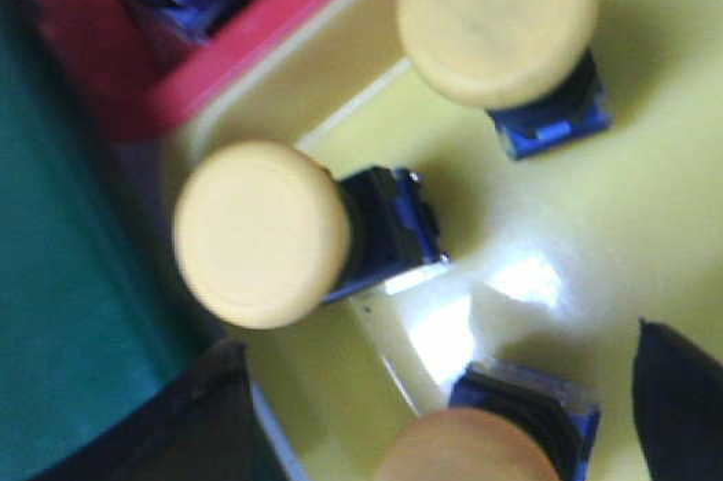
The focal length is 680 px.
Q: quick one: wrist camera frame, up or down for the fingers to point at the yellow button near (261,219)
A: Going by the hand-eye camera, the hand must shift toward the yellow button near (261,219) up.
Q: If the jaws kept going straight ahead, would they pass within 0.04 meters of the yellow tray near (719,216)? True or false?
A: false
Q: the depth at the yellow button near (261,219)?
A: From the lens, the yellow button near (261,219) is about 0.138 meters away.
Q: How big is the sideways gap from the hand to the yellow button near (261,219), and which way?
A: Taken left-right from the claw, the yellow button near (261,219) is located 0.039 meters left.
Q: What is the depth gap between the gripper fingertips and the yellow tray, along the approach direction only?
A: For the fingertips to be even with the yellow tray, the arm must advance 0.076 meters.
